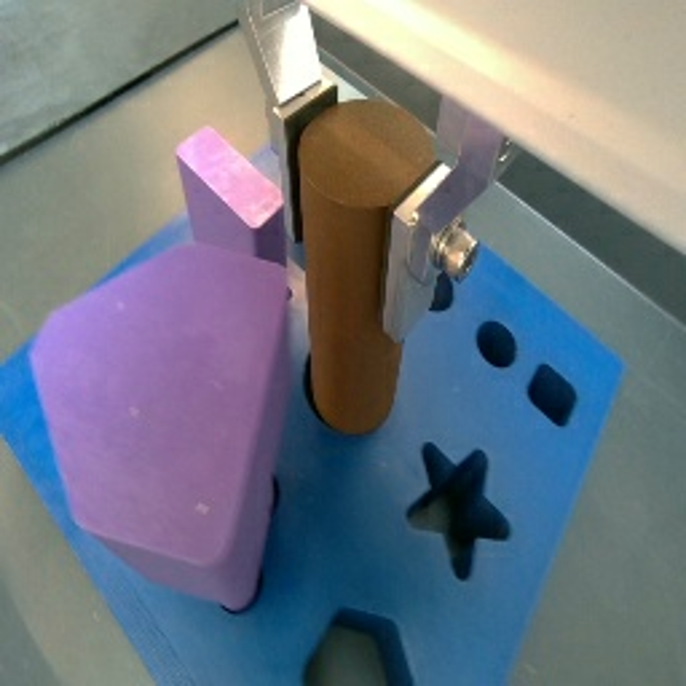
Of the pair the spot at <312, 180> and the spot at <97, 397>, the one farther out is the spot at <312, 180>.
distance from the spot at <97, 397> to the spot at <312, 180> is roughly 3 inches
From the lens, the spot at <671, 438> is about 11 inches away.
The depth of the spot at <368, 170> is 5 inches.
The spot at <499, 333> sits 9 inches from the camera.
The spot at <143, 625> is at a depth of 6 inches.
